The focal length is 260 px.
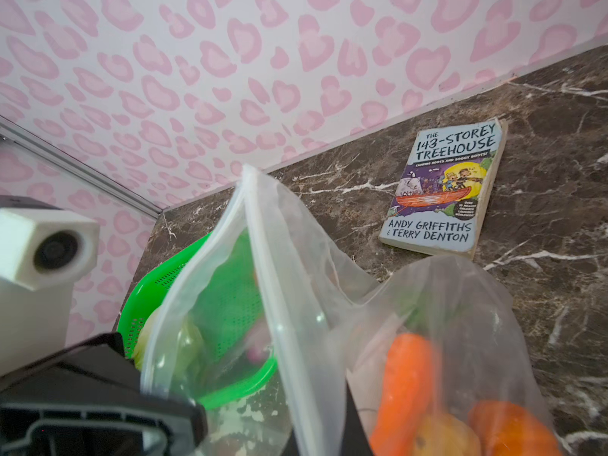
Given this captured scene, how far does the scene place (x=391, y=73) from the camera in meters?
0.458

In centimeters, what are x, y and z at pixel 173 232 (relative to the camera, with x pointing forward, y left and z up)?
(79.3, 38.2, -1.3)

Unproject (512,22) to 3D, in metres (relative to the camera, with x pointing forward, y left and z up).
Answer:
(0.367, -0.320, 0.296)

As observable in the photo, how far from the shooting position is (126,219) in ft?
2.842

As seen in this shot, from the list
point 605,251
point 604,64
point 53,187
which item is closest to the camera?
point 605,251

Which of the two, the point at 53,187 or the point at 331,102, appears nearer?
the point at 331,102

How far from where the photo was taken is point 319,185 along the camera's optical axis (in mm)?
535

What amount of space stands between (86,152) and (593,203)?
1042 mm

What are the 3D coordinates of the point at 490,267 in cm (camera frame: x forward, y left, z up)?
(30.0, -23.4, -4.6)

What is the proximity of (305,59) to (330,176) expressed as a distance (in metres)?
0.201

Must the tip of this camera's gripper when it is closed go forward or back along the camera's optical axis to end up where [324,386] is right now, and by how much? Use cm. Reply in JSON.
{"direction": "back", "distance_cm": 1.7}

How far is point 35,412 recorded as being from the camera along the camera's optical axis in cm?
11.5

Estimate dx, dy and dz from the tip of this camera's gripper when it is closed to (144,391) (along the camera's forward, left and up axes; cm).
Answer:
(3.3, 8.1, -2.1)

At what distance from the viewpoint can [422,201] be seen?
0.362 meters

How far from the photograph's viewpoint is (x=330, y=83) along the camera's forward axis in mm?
489

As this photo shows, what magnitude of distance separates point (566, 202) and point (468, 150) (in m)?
0.130

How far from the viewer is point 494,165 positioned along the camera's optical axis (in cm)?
31.9

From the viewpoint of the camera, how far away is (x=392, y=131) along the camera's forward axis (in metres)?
0.488

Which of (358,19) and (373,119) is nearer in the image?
(358,19)

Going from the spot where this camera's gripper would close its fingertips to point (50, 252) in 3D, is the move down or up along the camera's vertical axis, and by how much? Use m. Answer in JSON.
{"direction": "up", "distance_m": 0.039}

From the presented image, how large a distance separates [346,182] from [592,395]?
1.337 feet

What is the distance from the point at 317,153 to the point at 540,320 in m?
0.474

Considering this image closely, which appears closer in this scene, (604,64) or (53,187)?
(604,64)

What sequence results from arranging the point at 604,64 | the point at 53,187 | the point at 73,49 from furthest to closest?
the point at 53,187, the point at 73,49, the point at 604,64

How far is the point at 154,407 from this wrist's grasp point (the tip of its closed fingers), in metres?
0.081

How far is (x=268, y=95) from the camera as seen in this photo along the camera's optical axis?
0.530 meters

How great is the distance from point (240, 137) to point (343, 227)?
346 millimetres
